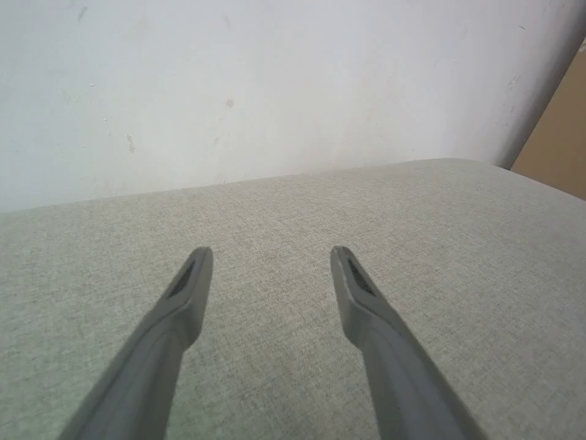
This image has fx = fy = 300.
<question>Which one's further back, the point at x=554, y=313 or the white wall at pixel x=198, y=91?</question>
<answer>the white wall at pixel x=198, y=91</answer>
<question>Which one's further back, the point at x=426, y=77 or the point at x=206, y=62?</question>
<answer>the point at x=426, y=77</answer>
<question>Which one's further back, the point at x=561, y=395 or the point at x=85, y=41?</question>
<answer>the point at x=85, y=41</answer>
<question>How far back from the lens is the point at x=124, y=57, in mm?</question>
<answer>330 millimeters</answer>
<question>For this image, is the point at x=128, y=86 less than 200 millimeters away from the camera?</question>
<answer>nope</answer>
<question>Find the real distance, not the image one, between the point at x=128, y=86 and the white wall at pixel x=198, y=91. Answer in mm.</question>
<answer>85 millimeters</answer>
